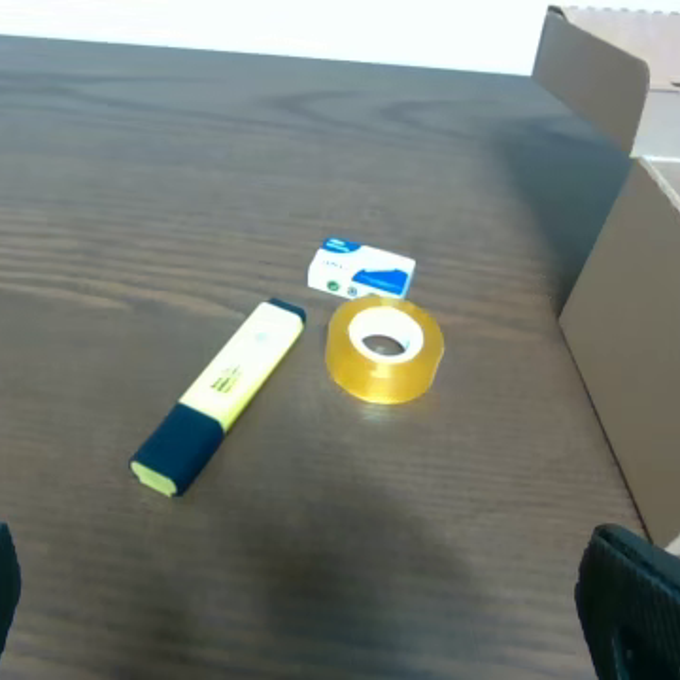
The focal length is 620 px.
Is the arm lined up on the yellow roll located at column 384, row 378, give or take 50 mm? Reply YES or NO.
NO
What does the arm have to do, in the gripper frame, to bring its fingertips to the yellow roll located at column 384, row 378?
right by 42 mm, down by 67 mm, forward by 174 mm
